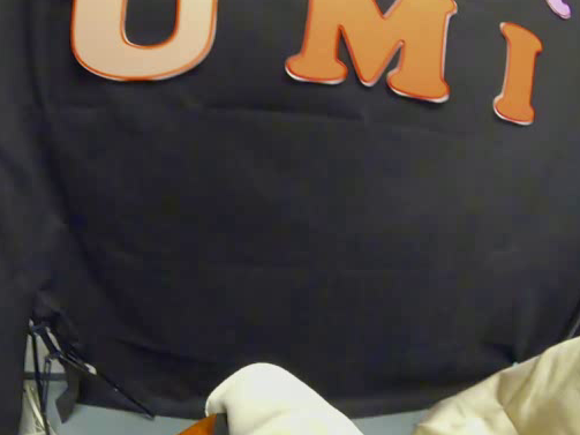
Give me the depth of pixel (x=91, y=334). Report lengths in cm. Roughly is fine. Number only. 90
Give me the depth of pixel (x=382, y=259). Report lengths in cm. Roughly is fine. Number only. 94
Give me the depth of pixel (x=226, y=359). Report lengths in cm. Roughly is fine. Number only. 101
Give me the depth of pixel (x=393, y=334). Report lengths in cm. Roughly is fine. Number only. 108
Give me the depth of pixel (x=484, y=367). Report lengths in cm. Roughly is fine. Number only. 132
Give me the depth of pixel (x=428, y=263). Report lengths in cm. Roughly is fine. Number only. 97
